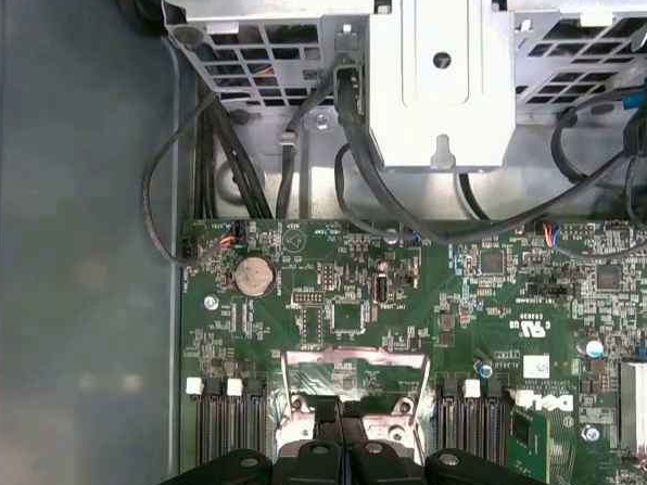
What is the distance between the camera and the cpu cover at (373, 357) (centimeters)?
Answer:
From the lens, the cpu cover at (373, 357) is about 21.3 centimeters away.
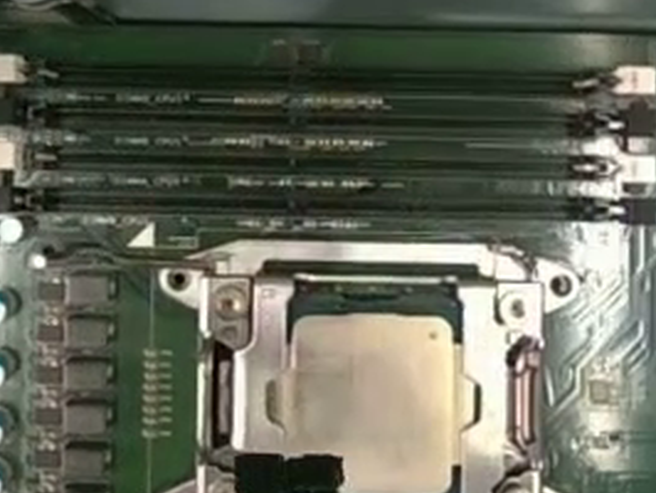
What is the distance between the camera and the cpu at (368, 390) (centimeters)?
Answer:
From the lens, the cpu at (368, 390) is about 24.0 centimeters away.
